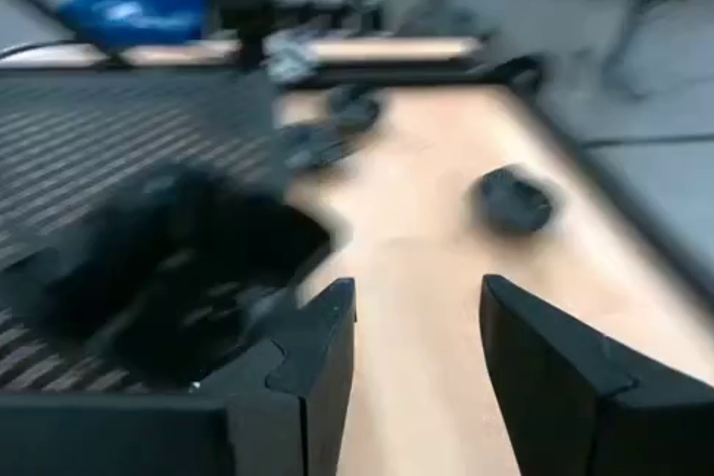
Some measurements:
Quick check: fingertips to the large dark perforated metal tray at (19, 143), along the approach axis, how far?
Around 175 mm to go.
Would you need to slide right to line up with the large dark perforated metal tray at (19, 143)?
no
